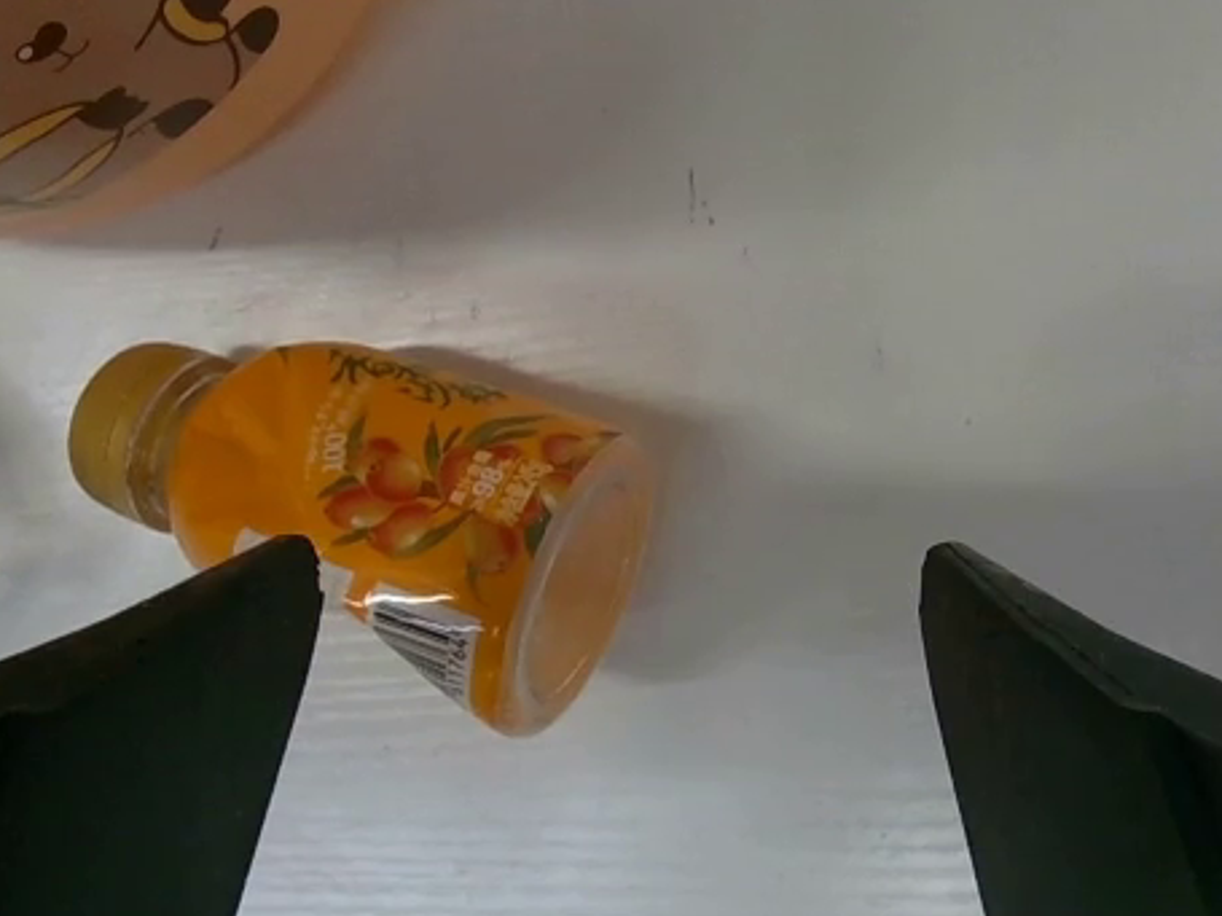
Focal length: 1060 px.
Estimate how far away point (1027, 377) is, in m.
0.23
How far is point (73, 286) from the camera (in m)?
0.26
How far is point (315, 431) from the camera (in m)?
0.20
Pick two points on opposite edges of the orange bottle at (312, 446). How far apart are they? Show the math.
Real size ~ 12.0 cm
Edge pixels: (132, 348), (620, 615)
Apparent size = sqrt((620 - 132)**2 + (615 - 348)**2) = 556 px
